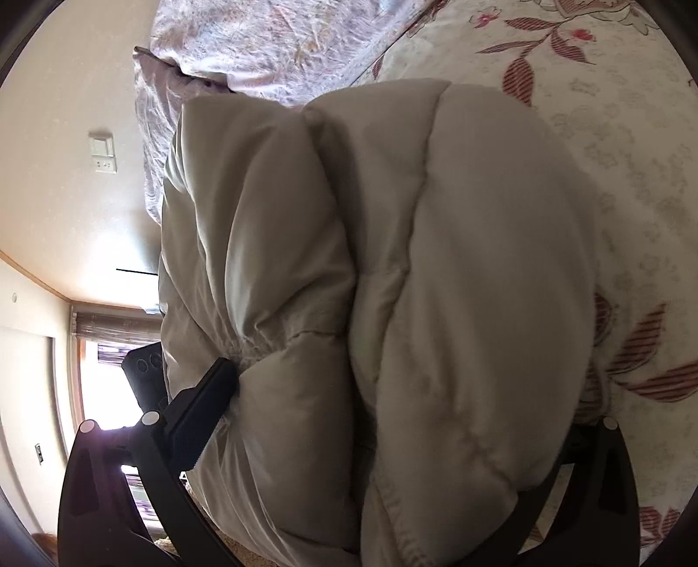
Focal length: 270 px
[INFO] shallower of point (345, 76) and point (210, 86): Point (345, 76)
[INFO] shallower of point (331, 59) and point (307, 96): Point (331, 59)
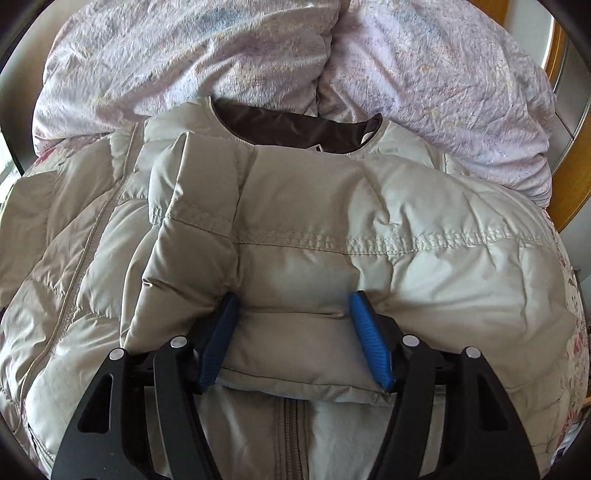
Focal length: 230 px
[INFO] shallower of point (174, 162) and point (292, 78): Point (174, 162)
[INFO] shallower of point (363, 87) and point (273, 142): Point (273, 142)
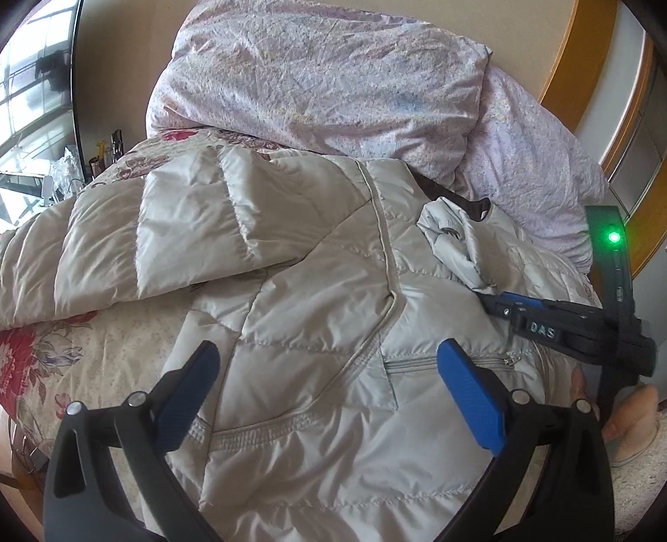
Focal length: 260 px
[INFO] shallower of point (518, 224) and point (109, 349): Point (109, 349)
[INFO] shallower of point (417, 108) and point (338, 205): Point (338, 205)
